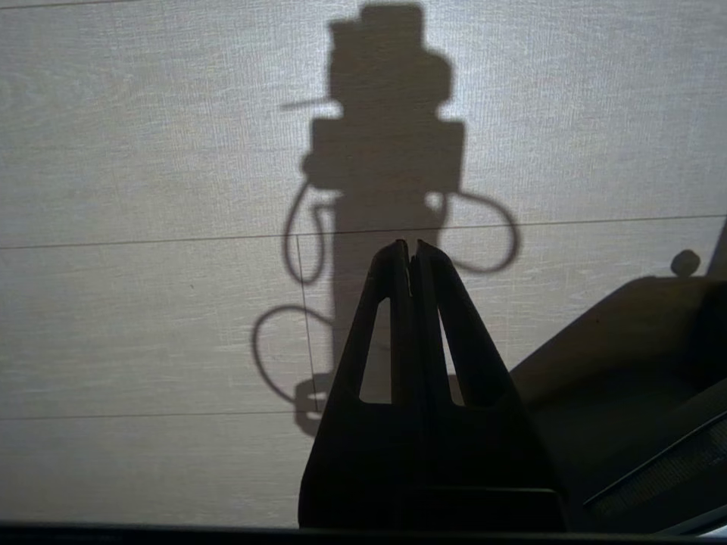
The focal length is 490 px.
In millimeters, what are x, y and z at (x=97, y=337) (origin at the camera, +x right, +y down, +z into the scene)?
(-272, 67, 500)

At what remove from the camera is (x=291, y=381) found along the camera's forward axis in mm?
511

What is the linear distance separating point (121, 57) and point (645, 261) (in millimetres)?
491

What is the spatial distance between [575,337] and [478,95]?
25.3 cm

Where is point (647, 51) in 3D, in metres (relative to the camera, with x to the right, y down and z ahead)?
(0.226, -0.176, 0.388)

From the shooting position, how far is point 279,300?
0.477 metres

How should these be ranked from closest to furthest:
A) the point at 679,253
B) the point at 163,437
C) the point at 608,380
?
1. the point at 679,253
2. the point at 608,380
3. the point at 163,437

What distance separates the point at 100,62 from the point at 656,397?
56.4cm

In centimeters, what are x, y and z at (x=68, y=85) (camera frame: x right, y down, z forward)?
(-24.6, -15.6, 40.9)

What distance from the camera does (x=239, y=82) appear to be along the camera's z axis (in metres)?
0.405

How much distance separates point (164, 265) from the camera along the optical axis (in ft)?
1.530

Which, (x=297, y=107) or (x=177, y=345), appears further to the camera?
(x=177, y=345)

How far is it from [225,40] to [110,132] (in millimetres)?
129

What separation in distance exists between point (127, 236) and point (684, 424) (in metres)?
0.466

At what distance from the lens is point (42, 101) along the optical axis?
0.415 metres

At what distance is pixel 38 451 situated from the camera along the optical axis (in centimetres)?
56.0

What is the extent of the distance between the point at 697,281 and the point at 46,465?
0.729m

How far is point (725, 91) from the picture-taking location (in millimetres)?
397

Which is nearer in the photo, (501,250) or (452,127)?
(452,127)

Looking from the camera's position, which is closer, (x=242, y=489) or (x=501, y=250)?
(x=501, y=250)

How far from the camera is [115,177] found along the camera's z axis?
1.434 feet

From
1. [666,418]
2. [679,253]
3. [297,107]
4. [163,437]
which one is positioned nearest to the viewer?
[666,418]

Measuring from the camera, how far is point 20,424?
548mm
